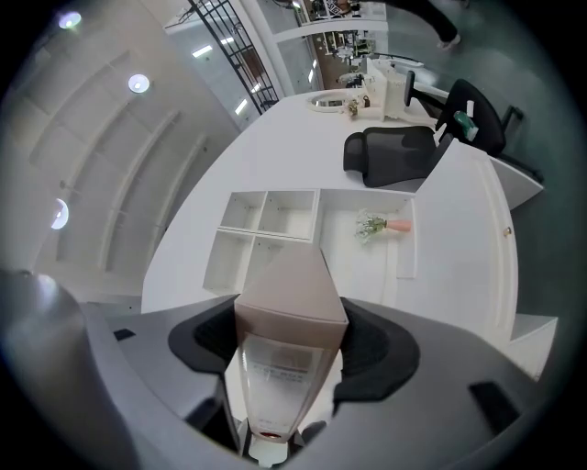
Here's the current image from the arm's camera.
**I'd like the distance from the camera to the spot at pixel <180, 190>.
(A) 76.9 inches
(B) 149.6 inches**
(B)

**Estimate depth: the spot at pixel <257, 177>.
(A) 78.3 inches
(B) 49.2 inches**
(B)

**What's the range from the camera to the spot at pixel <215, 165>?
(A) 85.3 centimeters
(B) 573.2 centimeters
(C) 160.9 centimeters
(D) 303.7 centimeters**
(C)

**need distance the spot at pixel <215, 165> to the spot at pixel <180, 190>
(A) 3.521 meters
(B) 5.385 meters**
(A)

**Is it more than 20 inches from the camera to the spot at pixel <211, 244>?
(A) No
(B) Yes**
(B)

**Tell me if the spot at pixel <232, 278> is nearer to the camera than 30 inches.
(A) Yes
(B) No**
(B)

